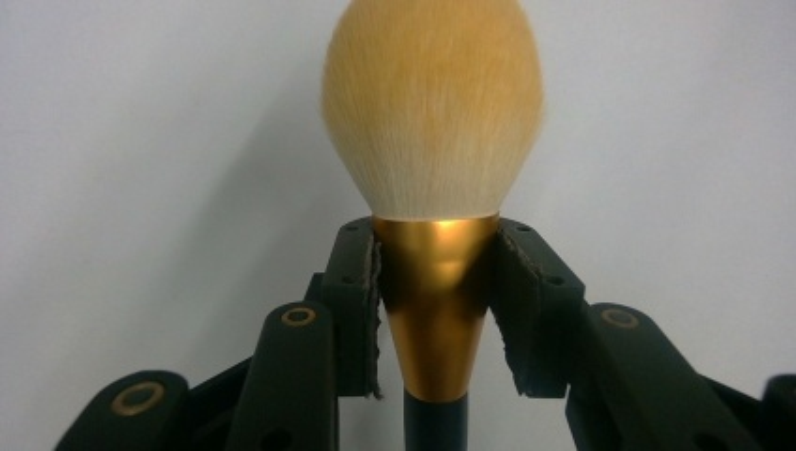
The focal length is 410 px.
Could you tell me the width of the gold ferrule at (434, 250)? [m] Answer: 0.021 metres
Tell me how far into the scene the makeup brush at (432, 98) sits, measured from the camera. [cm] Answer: 6.7 centimetres
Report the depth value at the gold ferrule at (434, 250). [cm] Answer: 8.0 centimetres
